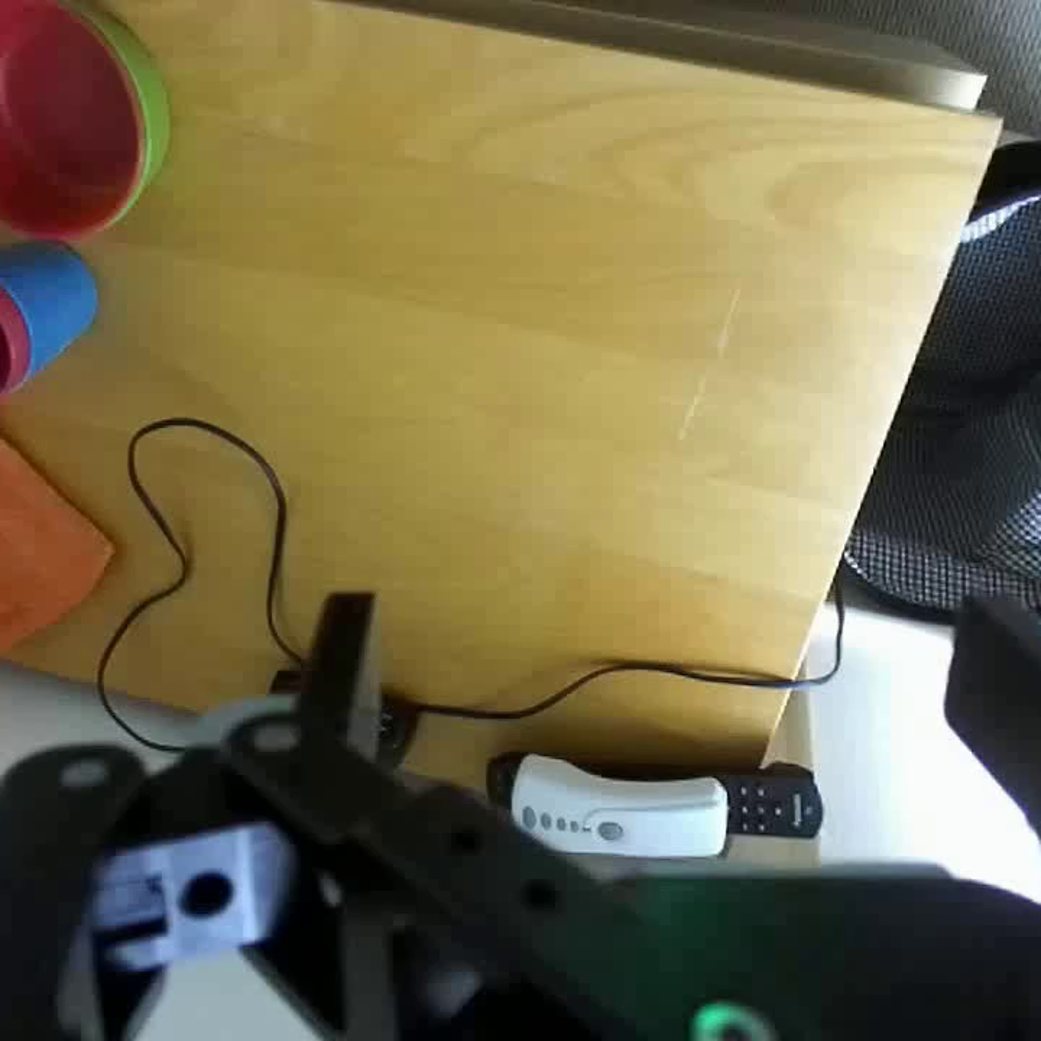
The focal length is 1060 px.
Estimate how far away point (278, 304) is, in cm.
60.5
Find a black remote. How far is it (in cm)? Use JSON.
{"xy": [777, 801], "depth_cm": 65.1}
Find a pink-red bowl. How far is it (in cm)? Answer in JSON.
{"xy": [32, 116], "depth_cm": 57.9}
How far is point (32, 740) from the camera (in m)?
0.728
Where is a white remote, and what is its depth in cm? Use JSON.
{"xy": [618, 810], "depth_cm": 64.1}
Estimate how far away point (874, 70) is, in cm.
50.6
